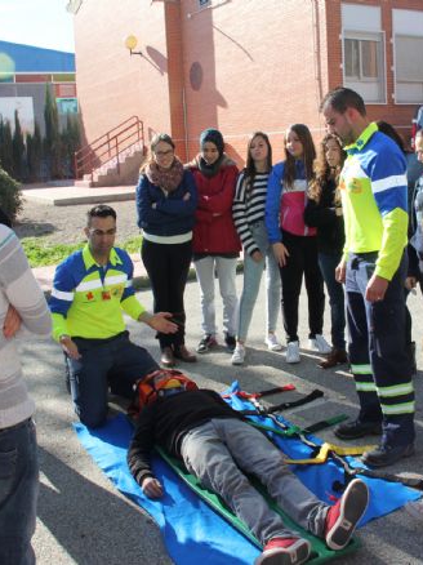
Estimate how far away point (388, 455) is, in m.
4.055
